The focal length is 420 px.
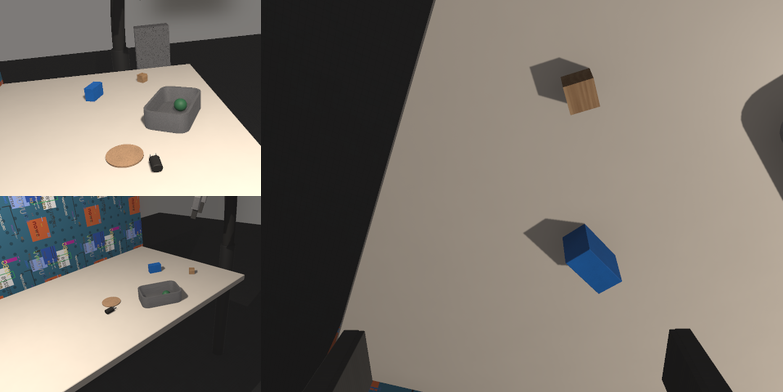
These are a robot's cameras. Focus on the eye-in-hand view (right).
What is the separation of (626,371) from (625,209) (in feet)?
1.050

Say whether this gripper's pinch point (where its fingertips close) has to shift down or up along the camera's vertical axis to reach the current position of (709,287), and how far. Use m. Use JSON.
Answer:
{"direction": "down", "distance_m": 0.061}

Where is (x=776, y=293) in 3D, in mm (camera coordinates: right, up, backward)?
(338, -129, -552)

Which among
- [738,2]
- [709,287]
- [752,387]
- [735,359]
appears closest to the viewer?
[738,2]

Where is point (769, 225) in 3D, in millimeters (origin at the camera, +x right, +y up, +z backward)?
(290, -34, -488)

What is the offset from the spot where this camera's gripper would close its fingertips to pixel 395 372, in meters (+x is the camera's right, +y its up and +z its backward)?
(-0.198, -0.220, -0.504)

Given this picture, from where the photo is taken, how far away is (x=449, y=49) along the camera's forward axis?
14.74 inches

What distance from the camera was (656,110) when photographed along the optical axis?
16.01 inches

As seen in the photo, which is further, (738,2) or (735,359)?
(735,359)

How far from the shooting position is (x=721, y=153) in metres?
0.434

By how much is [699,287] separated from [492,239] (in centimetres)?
28.2

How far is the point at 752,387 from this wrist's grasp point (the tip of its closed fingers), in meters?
0.694

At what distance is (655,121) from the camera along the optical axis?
413 mm

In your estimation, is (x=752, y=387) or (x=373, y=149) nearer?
(x=752, y=387)

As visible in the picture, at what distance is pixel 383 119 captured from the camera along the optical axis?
1389 mm

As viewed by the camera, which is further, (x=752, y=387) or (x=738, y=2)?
(x=752, y=387)

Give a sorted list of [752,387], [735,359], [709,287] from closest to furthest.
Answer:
[709,287] → [735,359] → [752,387]

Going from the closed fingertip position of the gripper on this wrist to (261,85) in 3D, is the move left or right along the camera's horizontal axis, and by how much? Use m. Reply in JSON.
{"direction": "left", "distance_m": 0.827}

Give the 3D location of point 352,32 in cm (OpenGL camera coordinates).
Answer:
(-50.3, 48.4, -123.1)

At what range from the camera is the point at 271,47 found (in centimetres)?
125.8

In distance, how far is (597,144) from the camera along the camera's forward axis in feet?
1.405

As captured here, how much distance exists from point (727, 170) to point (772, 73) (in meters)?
0.106

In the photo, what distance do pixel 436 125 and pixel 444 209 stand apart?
0.106 m

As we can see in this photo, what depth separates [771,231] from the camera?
493 mm

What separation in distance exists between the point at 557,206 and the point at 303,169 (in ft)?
4.341

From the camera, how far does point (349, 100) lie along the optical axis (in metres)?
1.352

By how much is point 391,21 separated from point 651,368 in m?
1.124
